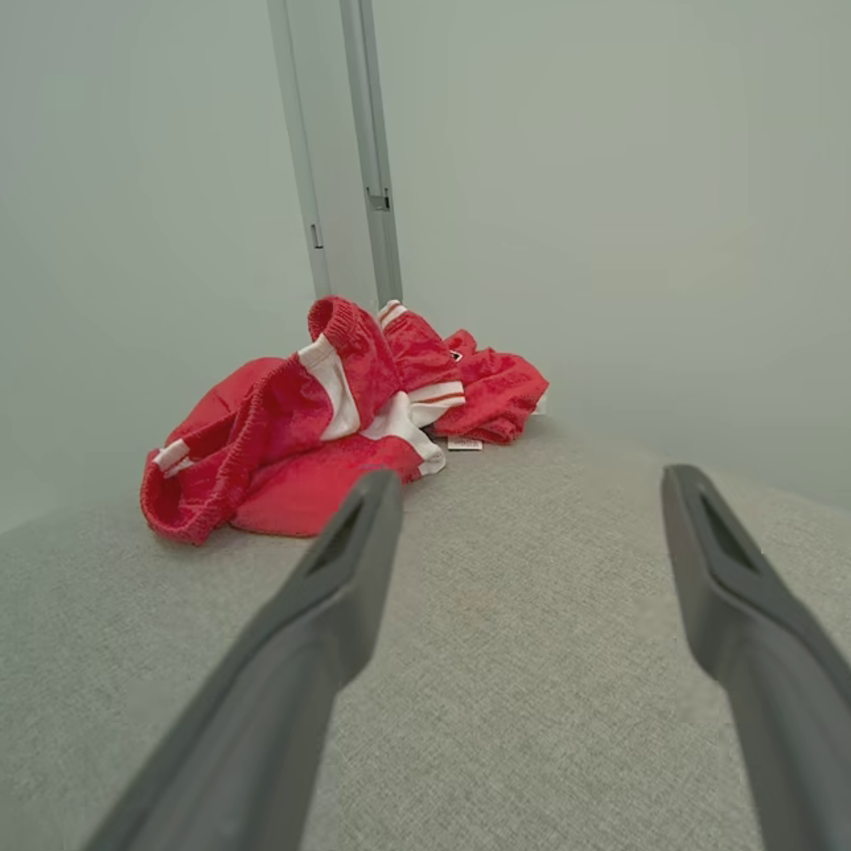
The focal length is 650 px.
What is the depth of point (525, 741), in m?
0.253
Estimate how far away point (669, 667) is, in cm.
28.2
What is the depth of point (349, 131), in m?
0.984
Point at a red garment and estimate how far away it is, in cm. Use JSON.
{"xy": [316, 415], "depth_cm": 40.2}
